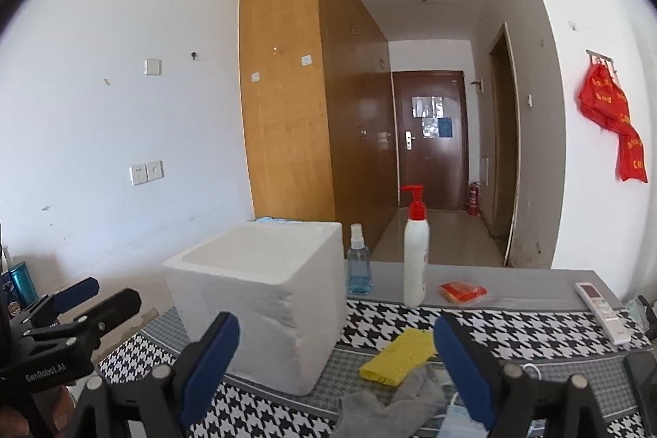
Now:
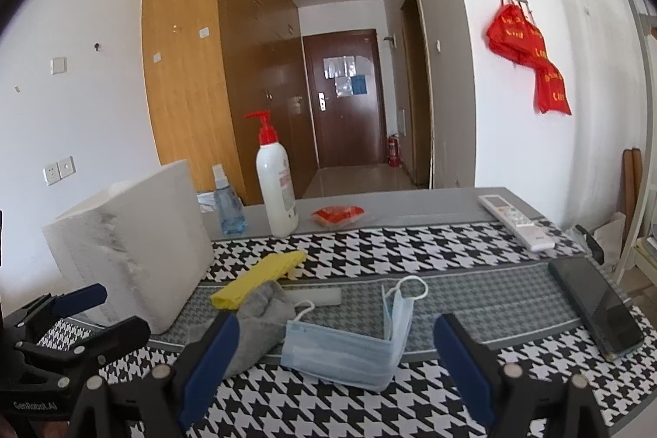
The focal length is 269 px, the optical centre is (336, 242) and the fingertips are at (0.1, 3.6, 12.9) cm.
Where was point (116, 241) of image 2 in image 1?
[289, 317]
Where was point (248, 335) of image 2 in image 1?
[412, 414]
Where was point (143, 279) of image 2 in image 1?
[302, 351]
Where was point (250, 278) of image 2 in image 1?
[398, 354]
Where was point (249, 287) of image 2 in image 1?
[405, 366]
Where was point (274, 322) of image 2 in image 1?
[433, 402]
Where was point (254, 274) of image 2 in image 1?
[402, 350]
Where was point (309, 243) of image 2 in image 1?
[439, 318]
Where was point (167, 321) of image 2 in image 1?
[310, 385]
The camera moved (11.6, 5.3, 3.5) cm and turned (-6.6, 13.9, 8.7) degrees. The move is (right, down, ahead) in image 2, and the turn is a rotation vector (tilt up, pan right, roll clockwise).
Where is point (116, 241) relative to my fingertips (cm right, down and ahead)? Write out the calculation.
In image 1: (289, 317)
Lens distortion: too large to triangulate
Depth: about 18.7 cm
Right of the camera: about -20.4 cm
Down from the camera: about -0.1 cm
From the fingertips = (right, down, depth) - fingertips = (-20.4, -0.1, 18.7) - (0.1, 3.6, 12.9) = (-20.5, -3.7, 5.8) cm
Between the fingers? no
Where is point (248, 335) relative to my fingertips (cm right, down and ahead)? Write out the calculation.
In image 1: (412, 414)
Lens distortion: too large to triangulate
Depth: about 21.4 cm
Right of the camera: about -7.6 cm
Down from the camera: about 8.1 cm
From the fingertips = (right, down, depth) - fingertips = (-7.6, 8.1, 21.4) - (0.1, 3.6, 12.9) = (-7.7, 4.5, 8.5) cm
Between the fingers? no
